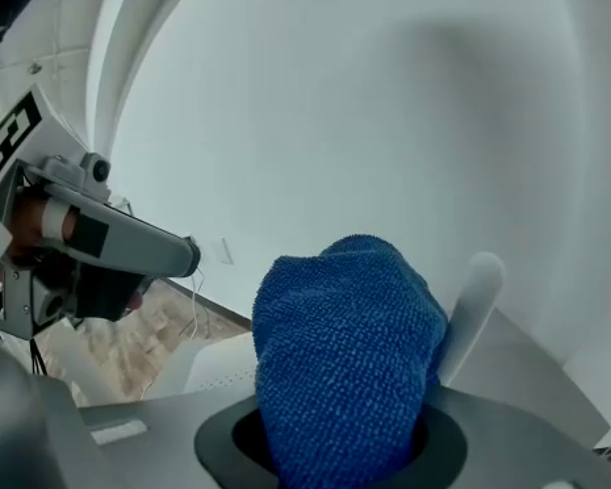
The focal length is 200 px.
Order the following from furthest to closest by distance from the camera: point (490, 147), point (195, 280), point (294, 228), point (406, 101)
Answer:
point (195, 280) > point (294, 228) > point (406, 101) > point (490, 147)

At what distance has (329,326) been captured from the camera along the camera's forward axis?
0.06m

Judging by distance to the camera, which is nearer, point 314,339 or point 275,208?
point 314,339

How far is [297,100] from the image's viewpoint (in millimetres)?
333

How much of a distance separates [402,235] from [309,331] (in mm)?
298

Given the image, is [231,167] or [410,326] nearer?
[410,326]

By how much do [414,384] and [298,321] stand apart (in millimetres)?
45

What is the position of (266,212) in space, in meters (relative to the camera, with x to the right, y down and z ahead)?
(-0.094, -0.077, 0.479)

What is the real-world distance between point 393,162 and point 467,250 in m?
0.18

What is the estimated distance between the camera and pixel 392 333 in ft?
0.18

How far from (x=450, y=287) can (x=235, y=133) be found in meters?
0.56

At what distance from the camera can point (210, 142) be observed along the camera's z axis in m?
0.52

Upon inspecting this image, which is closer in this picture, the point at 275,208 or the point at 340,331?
the point at 340,331

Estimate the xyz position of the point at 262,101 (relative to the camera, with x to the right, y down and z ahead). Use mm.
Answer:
(-95, -291, 376)

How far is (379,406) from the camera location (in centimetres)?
4.4

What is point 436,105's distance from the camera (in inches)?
8.43

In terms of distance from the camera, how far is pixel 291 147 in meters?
0.38

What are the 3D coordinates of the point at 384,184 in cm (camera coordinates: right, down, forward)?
(12.3, -9.9, 30.0)

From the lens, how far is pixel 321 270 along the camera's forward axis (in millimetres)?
78

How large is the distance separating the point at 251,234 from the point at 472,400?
1.783ft

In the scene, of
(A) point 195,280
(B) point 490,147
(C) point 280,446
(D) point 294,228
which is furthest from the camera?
(A) point 195,280

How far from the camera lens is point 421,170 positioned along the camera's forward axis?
258 mm

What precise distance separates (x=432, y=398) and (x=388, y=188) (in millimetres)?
300
